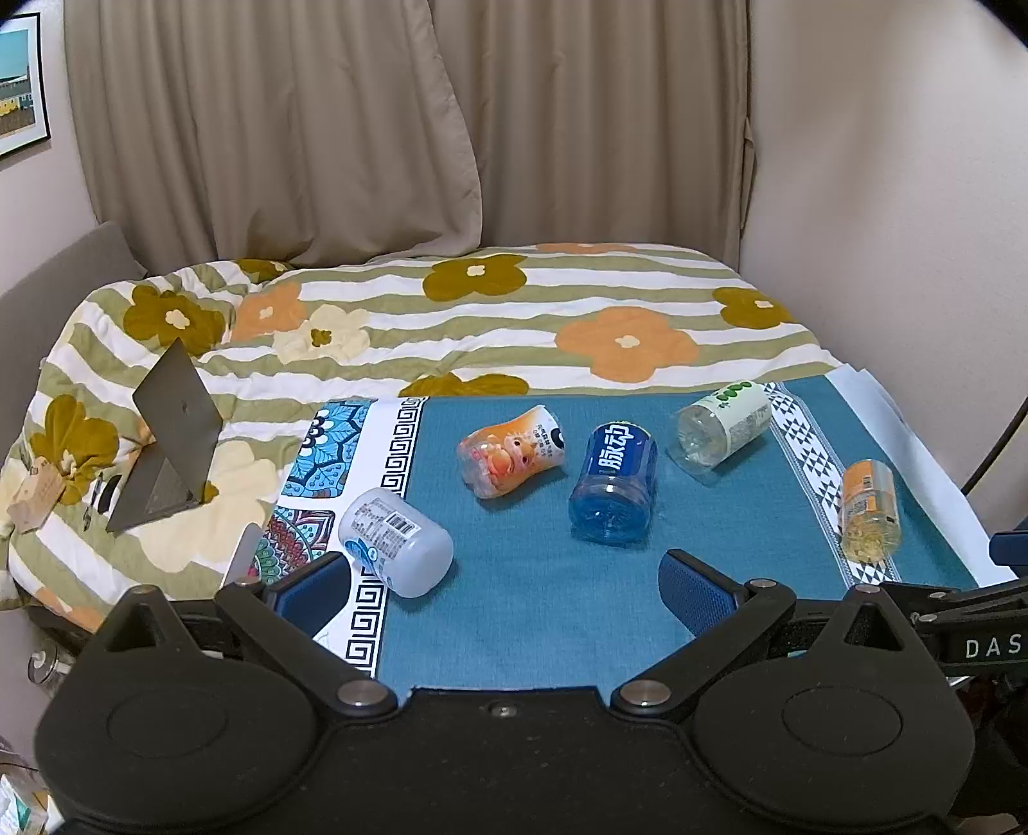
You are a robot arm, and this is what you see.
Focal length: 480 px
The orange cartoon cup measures 5.2 centimeters across.
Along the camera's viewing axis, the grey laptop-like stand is 73.9 centimeters out.
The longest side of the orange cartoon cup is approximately 9.2 centimeters.
